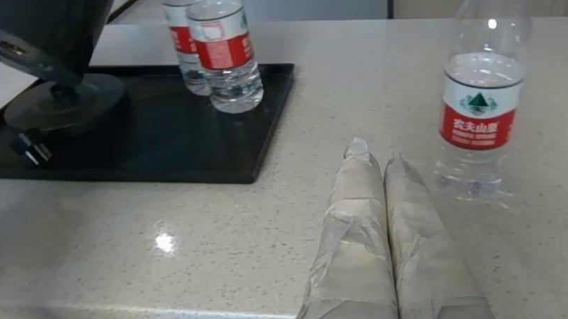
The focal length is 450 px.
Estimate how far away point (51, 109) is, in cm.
54.1
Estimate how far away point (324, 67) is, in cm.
62.1
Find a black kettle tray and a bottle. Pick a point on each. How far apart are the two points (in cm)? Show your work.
Black kettle tray: pixel (173, 140), depth ≈ 50.8 cm
Bottle: pixel (486, 69), depth ≈ 33.0 cm
Difference in the image plane ≈ 29.7 cm
Depth difference = 50.8 − 33.0 = 17.8 cm
Straight-line distance = √(difference in the image plane² + depth difference²) = √(29.7² + 17.8²) = 34.6 cm
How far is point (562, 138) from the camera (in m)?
0.481
